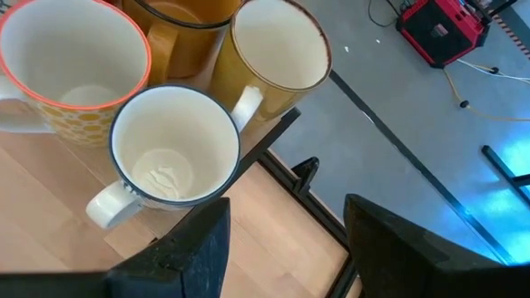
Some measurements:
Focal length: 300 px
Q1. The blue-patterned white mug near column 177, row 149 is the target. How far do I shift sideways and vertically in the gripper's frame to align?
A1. Shift 3.2 in left and 0.8 in down.

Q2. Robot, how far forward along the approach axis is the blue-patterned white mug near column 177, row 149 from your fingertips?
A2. About 5.6 in.

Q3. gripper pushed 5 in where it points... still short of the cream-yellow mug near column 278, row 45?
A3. Yes.

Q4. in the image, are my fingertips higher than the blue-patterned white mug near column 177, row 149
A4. No.

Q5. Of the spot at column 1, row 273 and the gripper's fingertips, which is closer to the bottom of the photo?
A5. The spot at column 1, row 273 is closer to the bottom edge than the gripper's fingertips.

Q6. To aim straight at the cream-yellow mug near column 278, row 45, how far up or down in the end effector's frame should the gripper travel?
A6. I'd say 2.4 in up.

